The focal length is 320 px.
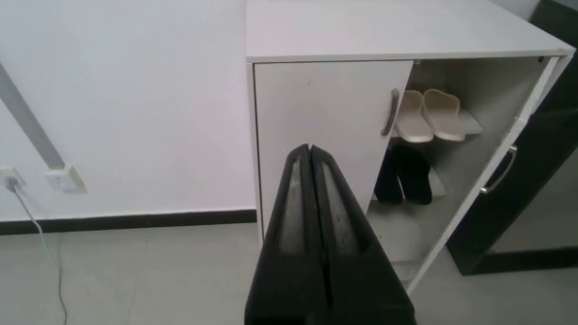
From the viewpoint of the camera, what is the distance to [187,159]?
1081mm

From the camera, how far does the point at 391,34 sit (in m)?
0.60

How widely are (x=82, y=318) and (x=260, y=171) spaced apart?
92.2cm

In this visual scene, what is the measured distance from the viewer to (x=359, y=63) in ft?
1.79

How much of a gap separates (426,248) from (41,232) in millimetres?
1432

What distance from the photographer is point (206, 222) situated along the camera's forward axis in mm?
1318

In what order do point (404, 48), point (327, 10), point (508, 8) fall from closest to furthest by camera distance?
point (404, 48) → point (327, 10) → point (508, 8)

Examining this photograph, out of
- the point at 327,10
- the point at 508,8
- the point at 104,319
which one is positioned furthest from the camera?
the point at 104,319

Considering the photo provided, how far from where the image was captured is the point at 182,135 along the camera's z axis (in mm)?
1007

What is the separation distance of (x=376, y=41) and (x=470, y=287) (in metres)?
1.07

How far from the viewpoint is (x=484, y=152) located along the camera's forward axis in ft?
2.61

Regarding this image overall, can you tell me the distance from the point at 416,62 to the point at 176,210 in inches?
40.95

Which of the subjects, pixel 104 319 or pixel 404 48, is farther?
pixel 104 319

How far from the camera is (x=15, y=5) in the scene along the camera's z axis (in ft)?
2.35

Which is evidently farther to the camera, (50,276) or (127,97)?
(50,276)

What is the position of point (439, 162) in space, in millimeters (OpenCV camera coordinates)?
(480, 1, 1015)

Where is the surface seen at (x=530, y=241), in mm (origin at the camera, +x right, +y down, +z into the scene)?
(822, 268, 1069)

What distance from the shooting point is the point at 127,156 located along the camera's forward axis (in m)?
1.05

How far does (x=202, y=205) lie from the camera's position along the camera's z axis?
125.9cm

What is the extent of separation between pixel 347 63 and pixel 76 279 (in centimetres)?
124.6

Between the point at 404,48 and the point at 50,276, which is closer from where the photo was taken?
the point at 404,48

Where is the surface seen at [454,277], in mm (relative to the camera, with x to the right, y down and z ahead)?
(638, 449, 1212)

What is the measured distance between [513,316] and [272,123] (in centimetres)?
116.9
